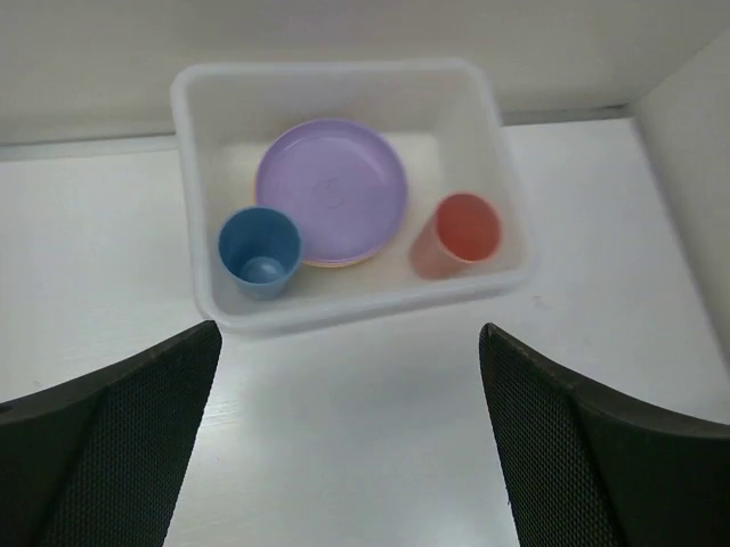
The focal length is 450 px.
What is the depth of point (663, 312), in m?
0.696
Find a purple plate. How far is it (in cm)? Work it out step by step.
Location: (332, 189)
Opposite edges: (286, 131), (384, 245)
Size in pixels = √((384 − 286)² + (245 − 131)²) = 150 px
Real size ≈ 20.1 cm
Depth = focal length × real size ÷ size in pixels = 450 × 20.1 ÷ 150 = 60.3 cm
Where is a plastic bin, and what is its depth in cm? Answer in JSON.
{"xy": [343, 71], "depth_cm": 54.1}
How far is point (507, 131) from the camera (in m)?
0.728
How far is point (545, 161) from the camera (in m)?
0.726
